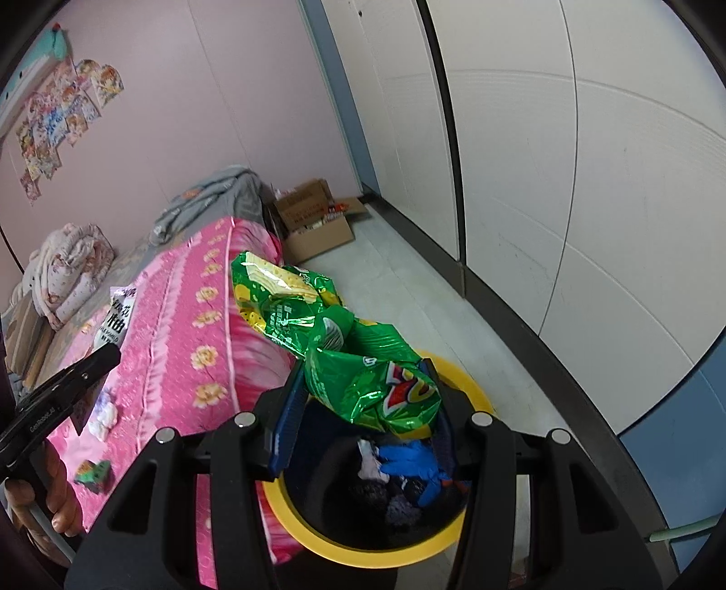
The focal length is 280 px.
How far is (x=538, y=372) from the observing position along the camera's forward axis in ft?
2.288

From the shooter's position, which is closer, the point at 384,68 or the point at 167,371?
the point at 167,371

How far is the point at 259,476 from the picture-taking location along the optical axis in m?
0.061

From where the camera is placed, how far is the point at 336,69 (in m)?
1.081

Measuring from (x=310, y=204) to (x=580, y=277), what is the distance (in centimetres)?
137.4

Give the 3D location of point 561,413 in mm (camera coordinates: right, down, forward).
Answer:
(579, 349, 614)

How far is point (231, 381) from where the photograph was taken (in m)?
0.354

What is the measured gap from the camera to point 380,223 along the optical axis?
166.3 cm

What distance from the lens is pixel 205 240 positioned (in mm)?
726

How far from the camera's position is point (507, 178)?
1.717 feet

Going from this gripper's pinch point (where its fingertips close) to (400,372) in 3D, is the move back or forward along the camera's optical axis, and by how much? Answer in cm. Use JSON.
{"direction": "back", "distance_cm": 4.1}

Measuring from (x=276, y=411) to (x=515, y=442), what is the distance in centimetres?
7.3

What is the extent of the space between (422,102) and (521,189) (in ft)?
1.325

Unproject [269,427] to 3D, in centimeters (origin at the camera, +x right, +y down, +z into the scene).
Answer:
(-2.8, 3.9, 7.2)

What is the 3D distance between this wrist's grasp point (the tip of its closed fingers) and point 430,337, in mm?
912

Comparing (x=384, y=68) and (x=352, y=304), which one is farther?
(x=352, y=304)

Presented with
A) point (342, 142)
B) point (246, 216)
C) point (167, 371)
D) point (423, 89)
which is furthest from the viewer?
point (342, 142)

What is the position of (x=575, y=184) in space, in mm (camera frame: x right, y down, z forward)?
(365, -192, 353)

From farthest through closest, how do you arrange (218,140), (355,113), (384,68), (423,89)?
(218,140) > (355,113) > (384,68) > (423,89)

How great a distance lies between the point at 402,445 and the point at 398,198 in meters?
1.091

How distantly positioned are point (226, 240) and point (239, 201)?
1.733ft

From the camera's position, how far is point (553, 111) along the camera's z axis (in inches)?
12.14

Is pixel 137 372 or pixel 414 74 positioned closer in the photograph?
pixel 137 372

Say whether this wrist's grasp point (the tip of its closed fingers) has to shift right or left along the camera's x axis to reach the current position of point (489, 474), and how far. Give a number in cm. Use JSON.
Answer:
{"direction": "right", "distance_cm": 2.9}

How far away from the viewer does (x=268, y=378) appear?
1.342ft

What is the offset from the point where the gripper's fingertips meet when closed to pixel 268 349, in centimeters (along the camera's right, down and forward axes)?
(-17.2, 6.1, 33.6)

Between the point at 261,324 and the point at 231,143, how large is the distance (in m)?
1.722
